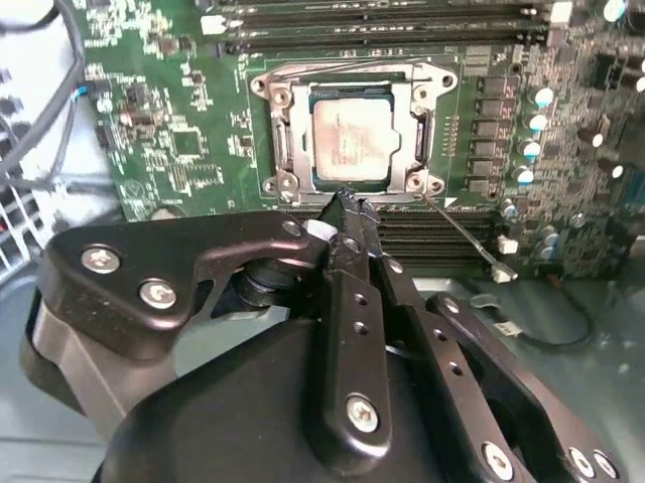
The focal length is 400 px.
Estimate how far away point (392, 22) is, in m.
0.183
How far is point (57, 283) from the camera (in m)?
0.064
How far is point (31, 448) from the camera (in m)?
0.190
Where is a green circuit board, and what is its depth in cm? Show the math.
Pixel: (184, 75)
Edges: (97, 131), (619, 139)
Size in pixels = sqrt((619 - 97)^2 + (139 - 131)^2) = 522 px
Actual size ≈ 27.8 cm
Depth = focal length * actual size / size in pixels = 400 * 27.8 / 522 = 21.3 cm
